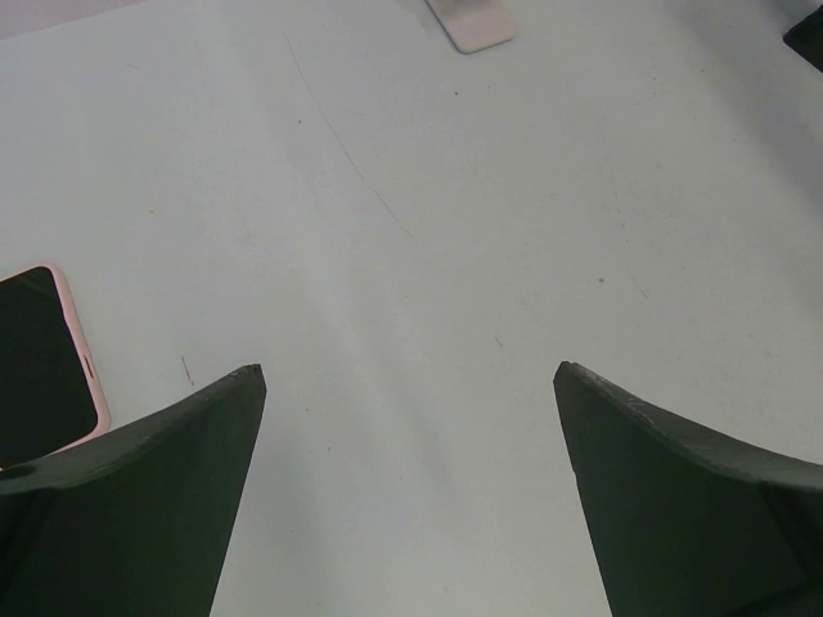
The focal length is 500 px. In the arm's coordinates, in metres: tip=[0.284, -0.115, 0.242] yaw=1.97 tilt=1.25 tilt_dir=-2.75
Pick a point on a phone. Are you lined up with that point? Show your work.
Phone: at (53, 404)
Going straight down, the gripper lands at: (406, 452)
Gap right in the picture: about -0.253 m
Gap up in the picture: about 0.031 m
Picture right, in the arm's axes = (cos(yaw), sin(yaw)) = (cos(1.97), sin(1.97)) = (-0.389, 0.921)
Picture up, in the arm's axes = (-sin(yaw), cos(yaw)) = (-0.921, -0.389)
Move = gap right * picture right + gap up * picture up = -0.253 * (-0.389, 0.921) + 0.031 * (-0.921, -0.389) = (0.070, -0.245) m
Target = tip + move = (0.284, -0.115) + (0.070, -0.245) = (0.354, -0.360) m
Distance to move = sqrt(0.070^2 + (-0.245)^2) = 0.255 m
Lined up (within 0.02 m)? 0.255 >= 0.02, so no
